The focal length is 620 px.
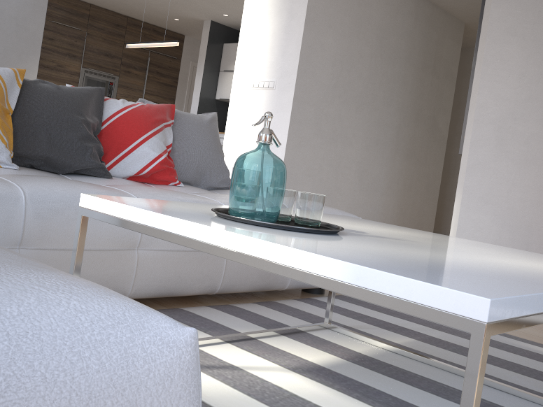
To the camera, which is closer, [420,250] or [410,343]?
[420,250]

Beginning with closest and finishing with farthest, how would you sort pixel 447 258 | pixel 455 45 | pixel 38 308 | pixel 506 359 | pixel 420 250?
1. pixel 38 308
2. pixel 447 258
3. pixel 420 250
4. pixel 506 359
5. pixel 455 45

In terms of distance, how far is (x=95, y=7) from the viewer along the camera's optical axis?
874cm

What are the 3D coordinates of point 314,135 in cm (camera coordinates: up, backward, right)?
(57, -514, 36)

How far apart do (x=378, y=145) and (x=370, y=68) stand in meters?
0.73

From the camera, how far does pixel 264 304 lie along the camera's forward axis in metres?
2.63

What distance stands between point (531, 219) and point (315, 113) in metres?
1.88

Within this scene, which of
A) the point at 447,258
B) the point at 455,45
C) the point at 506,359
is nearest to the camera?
the point at 447,258

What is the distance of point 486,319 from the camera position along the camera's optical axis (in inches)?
32.7

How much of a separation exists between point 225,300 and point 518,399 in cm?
126

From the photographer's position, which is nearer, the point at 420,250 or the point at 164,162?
the point at 420,250

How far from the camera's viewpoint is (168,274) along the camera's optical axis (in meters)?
2.28

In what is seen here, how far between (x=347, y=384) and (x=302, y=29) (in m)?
3.66

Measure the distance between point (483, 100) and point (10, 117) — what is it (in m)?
3.28

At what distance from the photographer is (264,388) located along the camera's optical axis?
1.62 meters

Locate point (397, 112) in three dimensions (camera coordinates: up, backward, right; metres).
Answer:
(0.89, -5.96, 1.22)

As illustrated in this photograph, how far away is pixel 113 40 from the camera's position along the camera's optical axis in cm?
901

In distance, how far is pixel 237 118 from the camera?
17.5 feet

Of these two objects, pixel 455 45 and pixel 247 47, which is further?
pixel 455 45

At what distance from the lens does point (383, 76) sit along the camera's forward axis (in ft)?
18.8

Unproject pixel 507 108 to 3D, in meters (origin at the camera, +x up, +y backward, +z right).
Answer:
(0.70, -4.46, 1.74)

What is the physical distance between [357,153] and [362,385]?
13.1ft

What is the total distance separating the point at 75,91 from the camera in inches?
107
